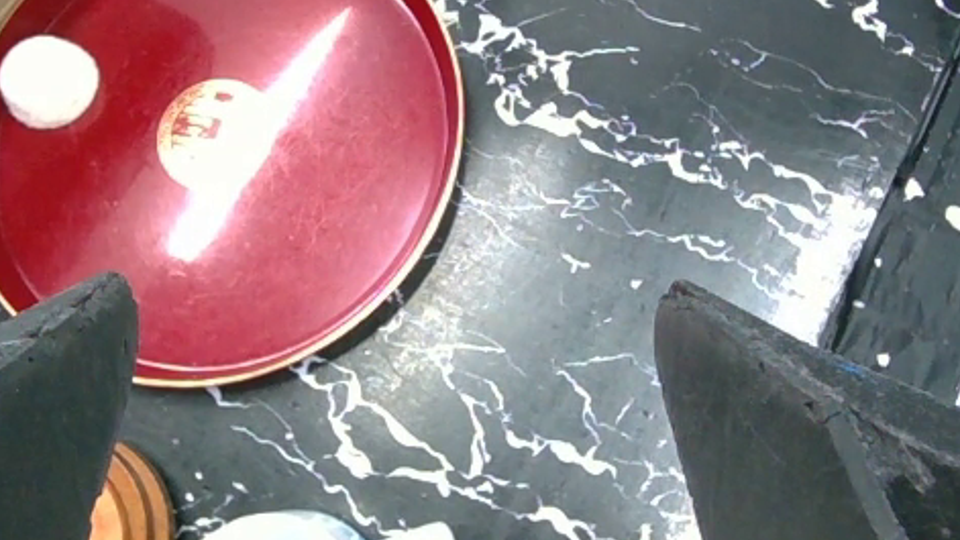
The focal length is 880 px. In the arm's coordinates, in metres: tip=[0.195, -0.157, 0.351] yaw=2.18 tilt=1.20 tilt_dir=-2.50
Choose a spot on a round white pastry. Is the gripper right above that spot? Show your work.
Round white pastry: at (45, 76)
Spot straight below the gripper: (454, 421)
Gap right in the picture: about -0.242 m
Gap up in the picture: about 0.200 m
Picture right, in the arm's axes = (cos(yaw), sin(yaw)) = (cos(2.18), sin(2.18)) = (-0.572, 0.820)
Picture up, in the arm's axes = (-sin(yaw), cos(yaw)) = (-0.820, -0.572)
Move = gap right * picture right + gap up * picture up = -0.242 * (-0.572, 0.820) + 0.200 * (-0.820, -0.572) = (-0.026, -0.313) m
New position = tip + move = (0.195, -0.157) + (-0.026, -0.313) = (0.169, -0.470) m
Length of the move = sqrt((-0.026)^2 + (-0.313)^2) = 0.314 m
Lined up (within 0.02 m)? 0.314 >= 0.02, so no
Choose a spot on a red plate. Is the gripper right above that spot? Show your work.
Red plate: at (245, 178)
Spot straight below the gripper: (454, 421)
Gap right in the picture: about -0.121 m
Gap up in the picture: about 0.139 m
Picture right, in the arm's axes = (cos(yaw), sin(yaw)) = (cos(2.18), sin(2.18)) = (-0.572, 0.820)
Picture up, in the arm's axes = (-sin(yaw), cos(yaw)) = (-0.820, -0.572)
Move = gap right * picture right + gap up * picture up = -0.121 * (-0.572, 0.820) + 0.139 * (-0.820, -0.572) = (-0.045, -0.179) m
New position = tip + move = (0.195, -0.157) + (-0.045, -0.179) = (0.150, -0.336) m
Length of the move = sqrt((-0.045)^2 + (-0.179)^2) = 0.185 m
Lined up (within 0.02 m)? 0.185 >= 0.02, so no
